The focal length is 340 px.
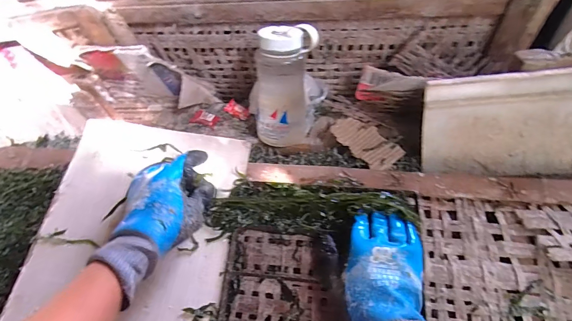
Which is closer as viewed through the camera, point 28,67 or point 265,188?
point 265,188

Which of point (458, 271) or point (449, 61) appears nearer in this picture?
point (458, 271)

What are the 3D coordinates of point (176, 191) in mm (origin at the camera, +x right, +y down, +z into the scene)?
(-122, 35, 379)

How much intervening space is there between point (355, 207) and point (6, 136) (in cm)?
65.0

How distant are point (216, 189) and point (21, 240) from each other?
0.271 m

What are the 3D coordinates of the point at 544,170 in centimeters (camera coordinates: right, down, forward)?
(37.5, 1.5, 49.6)

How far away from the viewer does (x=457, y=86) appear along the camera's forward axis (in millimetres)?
452

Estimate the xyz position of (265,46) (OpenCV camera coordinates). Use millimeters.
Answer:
(-31, -172, 516)

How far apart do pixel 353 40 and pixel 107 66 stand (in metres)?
0.438

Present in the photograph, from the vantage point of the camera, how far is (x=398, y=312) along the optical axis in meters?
0.320

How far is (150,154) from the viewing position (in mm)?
486

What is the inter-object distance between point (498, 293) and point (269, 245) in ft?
0.898

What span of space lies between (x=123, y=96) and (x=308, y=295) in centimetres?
58.3

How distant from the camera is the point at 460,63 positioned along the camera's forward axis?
589 millimetres

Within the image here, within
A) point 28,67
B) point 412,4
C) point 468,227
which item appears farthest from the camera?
point 28,67

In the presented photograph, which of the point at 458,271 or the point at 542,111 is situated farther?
the point at 542,111

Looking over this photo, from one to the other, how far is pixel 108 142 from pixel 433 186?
1.485 feet

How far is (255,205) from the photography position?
0.449 metres

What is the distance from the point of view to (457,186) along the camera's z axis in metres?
0.451

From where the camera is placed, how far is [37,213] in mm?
480

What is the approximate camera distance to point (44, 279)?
39.9 cm

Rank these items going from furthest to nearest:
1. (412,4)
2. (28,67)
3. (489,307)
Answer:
(28,67), (412,4), (489,307)

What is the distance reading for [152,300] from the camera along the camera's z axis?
1.309 ft
